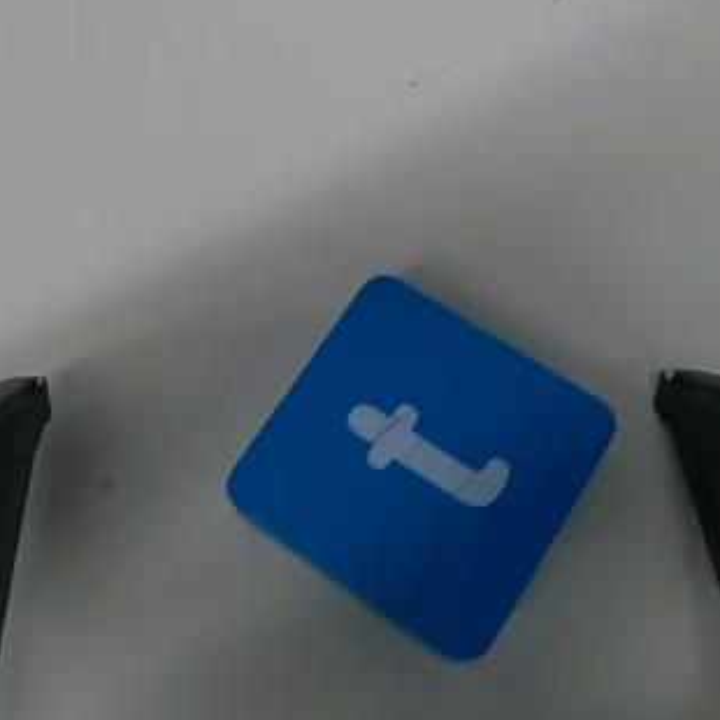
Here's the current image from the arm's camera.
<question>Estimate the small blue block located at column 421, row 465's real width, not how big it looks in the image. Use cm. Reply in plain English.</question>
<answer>Width-wise, the small blue block located at column 421, row 465 comes in at 3.2 cm.</answer>
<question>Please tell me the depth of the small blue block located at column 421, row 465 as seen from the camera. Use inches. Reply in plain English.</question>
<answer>Along the camera's viewing axis, the small blue block located at column 421, row 465 is 3.9 in out.</answer>
